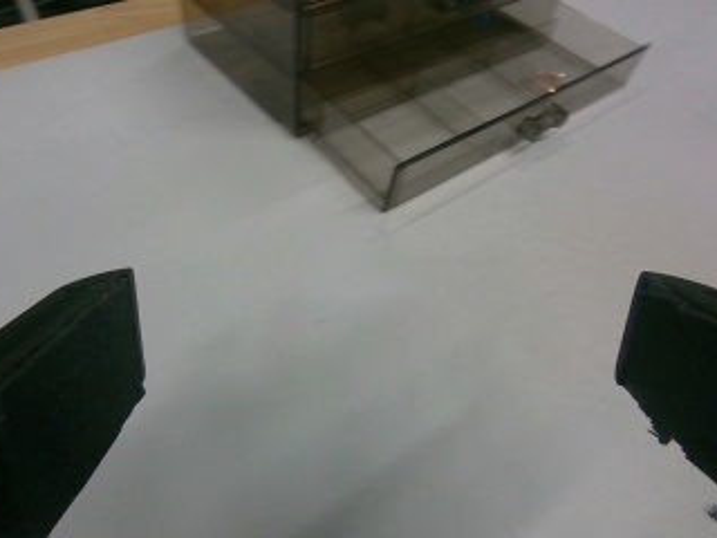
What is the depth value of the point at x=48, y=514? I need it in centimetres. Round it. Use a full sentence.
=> From where the picture was taken, the point at x=48, y=514 is about 6 cm away.
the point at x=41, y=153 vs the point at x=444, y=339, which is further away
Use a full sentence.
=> Of the point at x=41, y=153 and the point at x=444, y=339, the one with the larger depth is the point at x=41, y=153.
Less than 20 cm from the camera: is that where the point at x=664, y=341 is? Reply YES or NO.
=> YES
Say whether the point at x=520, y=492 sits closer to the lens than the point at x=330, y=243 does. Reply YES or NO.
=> YES
